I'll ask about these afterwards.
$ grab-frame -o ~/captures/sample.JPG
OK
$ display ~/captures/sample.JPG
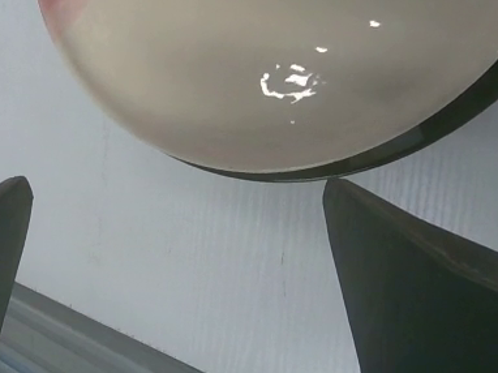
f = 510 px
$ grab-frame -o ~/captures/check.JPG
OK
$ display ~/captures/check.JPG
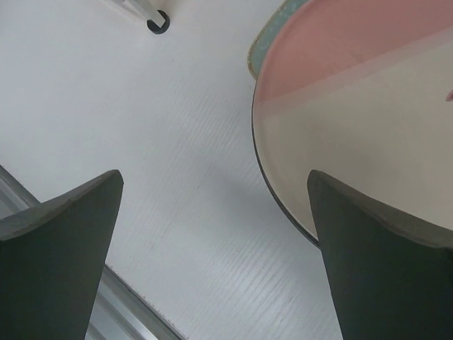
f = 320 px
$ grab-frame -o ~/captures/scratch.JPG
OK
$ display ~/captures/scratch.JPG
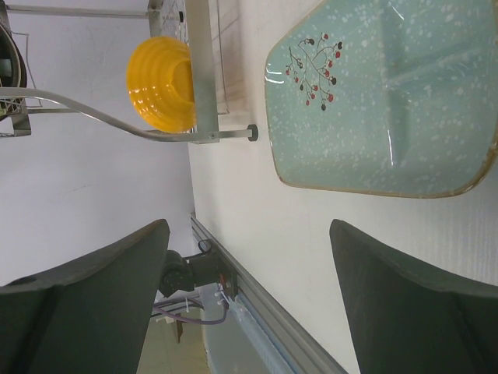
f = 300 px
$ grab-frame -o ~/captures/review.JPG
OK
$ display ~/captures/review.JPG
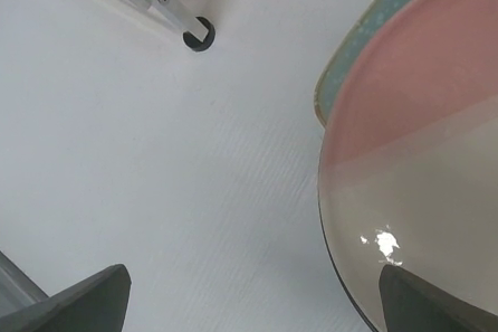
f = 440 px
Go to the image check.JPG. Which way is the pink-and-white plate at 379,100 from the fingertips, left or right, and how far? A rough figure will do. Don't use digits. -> right by eleven centimetres
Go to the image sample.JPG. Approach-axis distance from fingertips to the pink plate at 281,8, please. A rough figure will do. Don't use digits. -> seven centimetres
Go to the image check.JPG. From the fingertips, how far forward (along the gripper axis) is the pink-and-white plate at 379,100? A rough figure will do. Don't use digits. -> eight centimetres
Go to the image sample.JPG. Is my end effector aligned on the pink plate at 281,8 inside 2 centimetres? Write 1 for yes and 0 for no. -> 0
